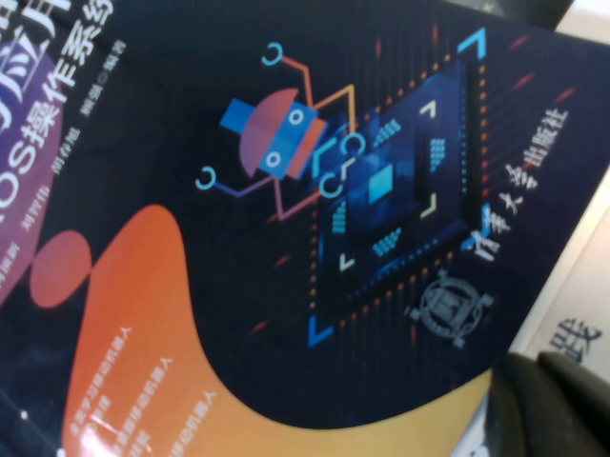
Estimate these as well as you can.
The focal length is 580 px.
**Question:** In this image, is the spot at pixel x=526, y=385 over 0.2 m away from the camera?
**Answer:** nope

